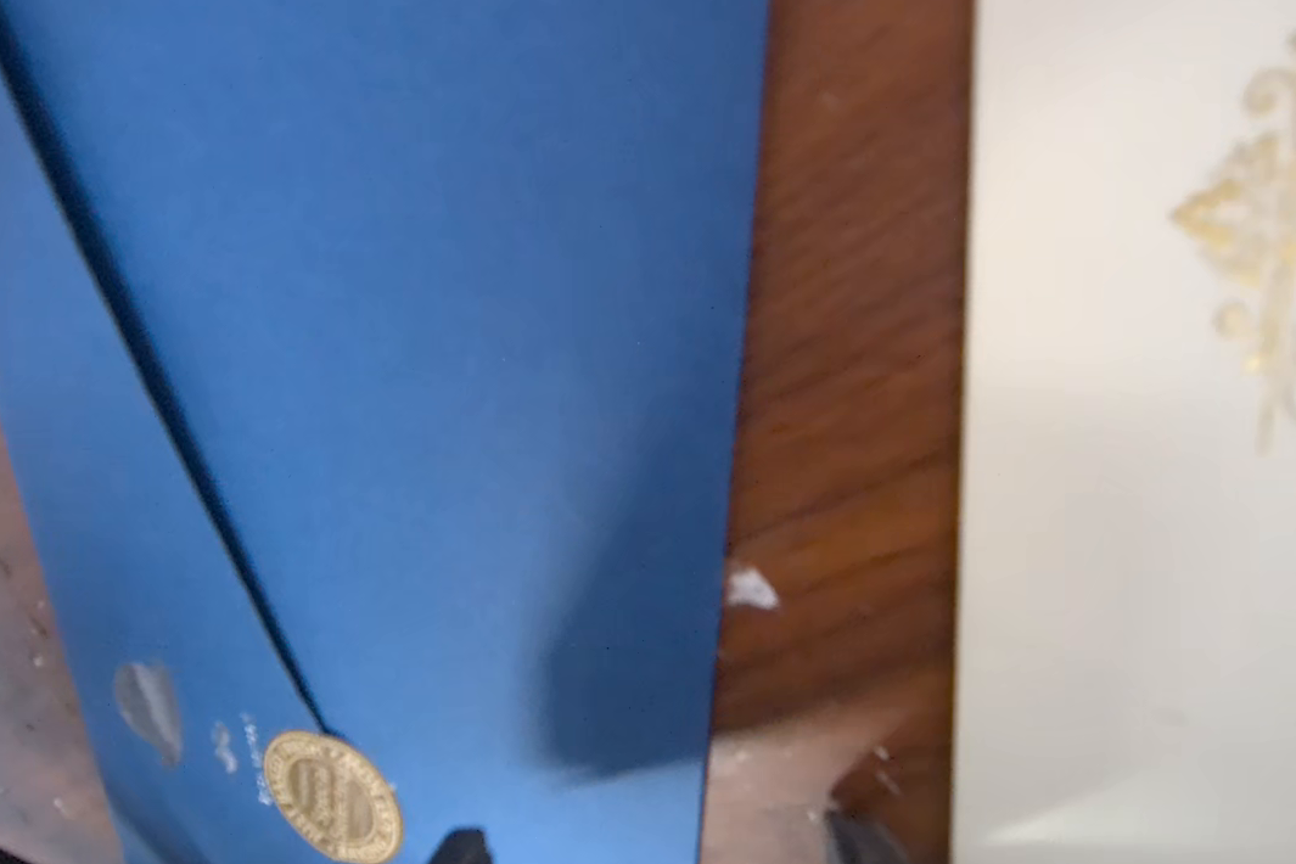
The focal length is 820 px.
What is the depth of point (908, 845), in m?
0.096
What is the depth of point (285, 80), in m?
0.093
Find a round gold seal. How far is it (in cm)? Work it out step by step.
Position in the image: (338, 803)
Endpoints: (275, 737), (394, 856)
Apparent size = sqrt((394 - 275)^2 + (856 - 737)^2) = 168 px
Real size ≈ 2.6 cm
Distance from the camera = focal length * real size / apparent size = 820 * 2.6 / 168 = 12.7 cm
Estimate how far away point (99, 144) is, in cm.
10.6
